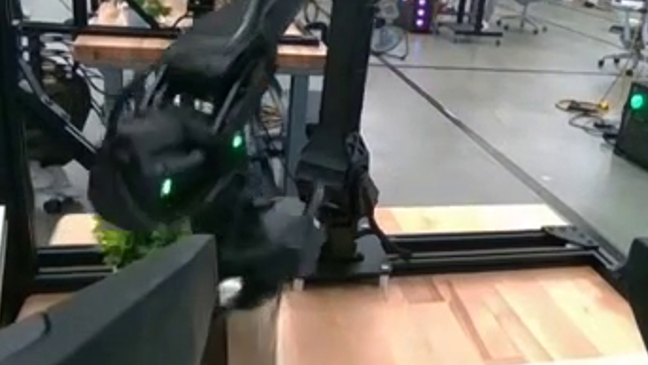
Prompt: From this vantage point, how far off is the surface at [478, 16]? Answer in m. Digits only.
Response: 5.746

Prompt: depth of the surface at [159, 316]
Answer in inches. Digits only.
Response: 3.4

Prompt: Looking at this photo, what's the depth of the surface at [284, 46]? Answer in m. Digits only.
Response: 2.015

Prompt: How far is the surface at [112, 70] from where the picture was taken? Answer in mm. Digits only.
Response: 1973

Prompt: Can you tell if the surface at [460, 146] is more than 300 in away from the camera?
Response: no

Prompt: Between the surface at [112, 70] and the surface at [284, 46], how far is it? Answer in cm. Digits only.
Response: 54.5

